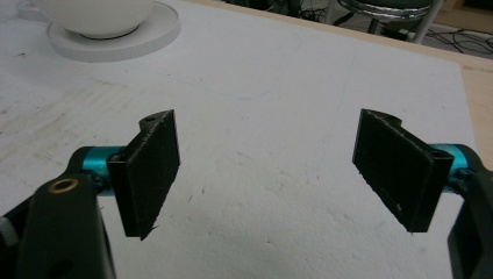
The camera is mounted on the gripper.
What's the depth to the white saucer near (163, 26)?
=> 33.5 centimeters
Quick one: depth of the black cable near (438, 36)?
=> 182.7 centimeters
